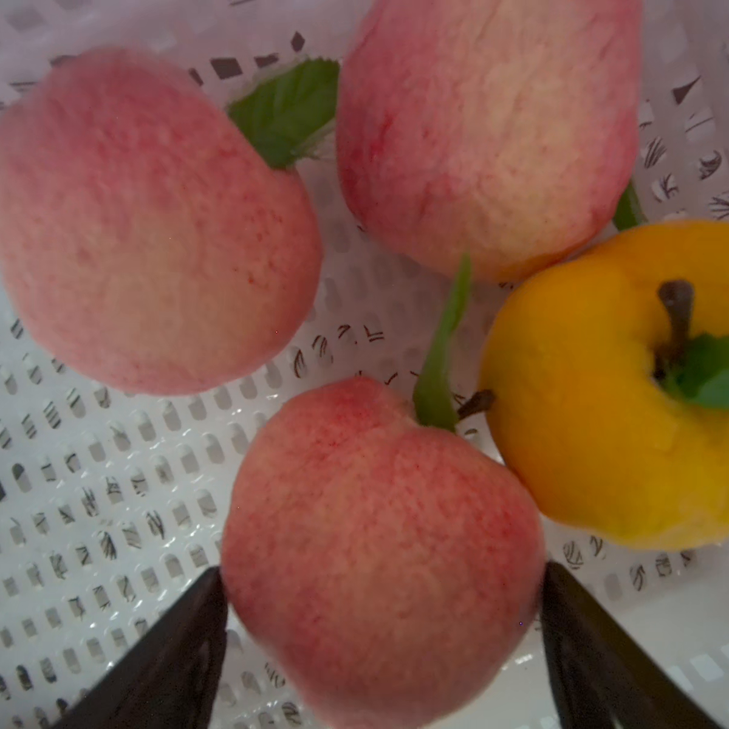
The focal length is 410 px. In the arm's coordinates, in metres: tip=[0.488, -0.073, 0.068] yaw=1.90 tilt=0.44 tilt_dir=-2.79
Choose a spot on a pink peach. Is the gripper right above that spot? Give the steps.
Pink peach: pixel (376, 536)
Where the gripper would land: (385, 591)
Error right in the picture ≈ -0.001 m
Error up in the picture ≈ 0.021 m
Picture right, in the arm's axes = (cos(yaw), sin(yaw)) = (cos(1.90), sin(1.90)) = (-0.323, 0.946)
Picture up, in the arm's axes = (-sin(yaw), cos(yaw)) = (-0.946, -0.323)
Move = error right × picture right + error up × picture up = -0.001 × (-0.323, 0.946) + 0.021 × (-0.946, -0.323) = (-0.020, -0.008) m
Target = tip + move = (0.488, -0.073) + (-0.020, -0.008) = (0.468, -0.081) m
Length of the move = √((-0.020)² + (-0.008)²) = 0.022 m
Lined up (within 0.02 m)? 0.022 ≥ 0.02, so no
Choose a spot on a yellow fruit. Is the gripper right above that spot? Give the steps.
Yellow fruit: pixel (663, 411)
Where the gripper would land: (385, 591)
Error right in the picture ≈ 0.053 m
Error up in the picture ≈ 0.042 m
Picture right, in the arm's axes = (cos(yaw), sin(yaw)) = (cos(1.90), sin(1.90)) = (-0.323, 0.946)
Picture up, in the arm's axes = (-sin(yaw), cos(yaw)) = (-0.946, -0.323)
Move = error right × picture right + error up × picture up = 0.053 × (-0.323, 0.946) + 0.042 × (-0.946, -0.323) = (-0.057, 0.037) m
Target = tip + move = (0.488, -0.073) + (-0.057, 0.037) = (0.431, -0.036) m
Length of the move = √((-0.057)² + 0.037²) = 0.068 m
Lined up (within 0.02 m)? 0.068 ≥ 0.02, so no
